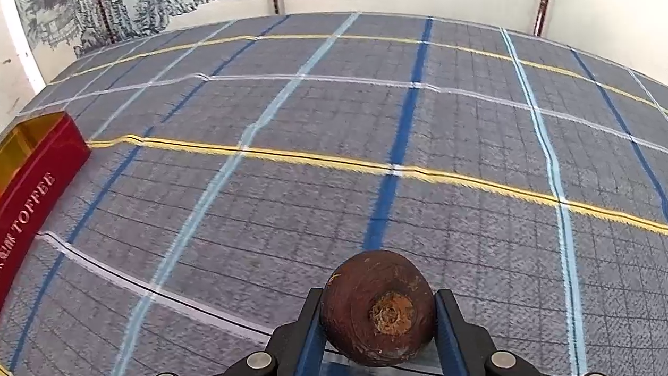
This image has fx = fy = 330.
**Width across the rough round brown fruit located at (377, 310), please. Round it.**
4 cm

